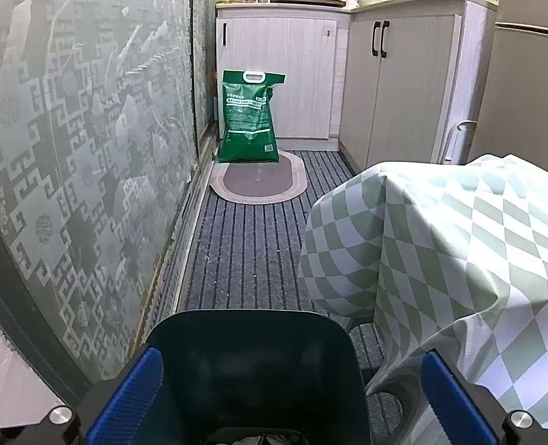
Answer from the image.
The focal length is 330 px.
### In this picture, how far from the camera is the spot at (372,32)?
The depth is 1008 millimeters.

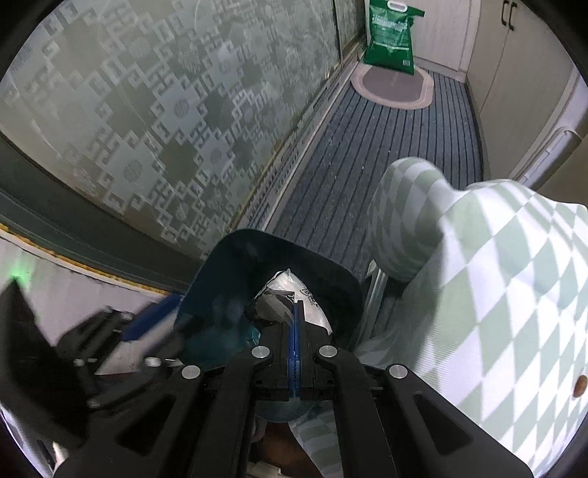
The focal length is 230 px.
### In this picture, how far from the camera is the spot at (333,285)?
The depth is 310 millimeters.

